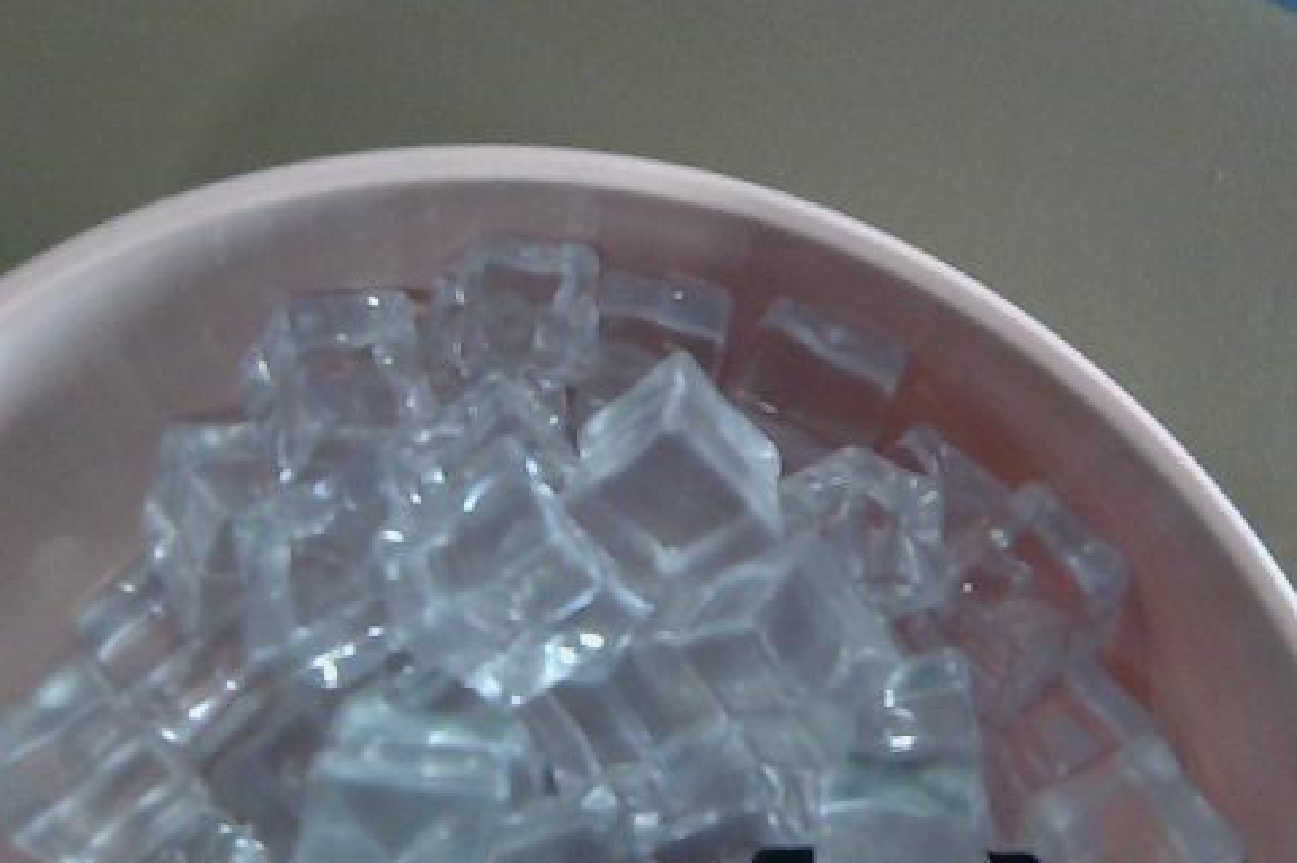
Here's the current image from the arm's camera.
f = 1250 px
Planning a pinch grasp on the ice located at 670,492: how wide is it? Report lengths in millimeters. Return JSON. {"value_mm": 25}
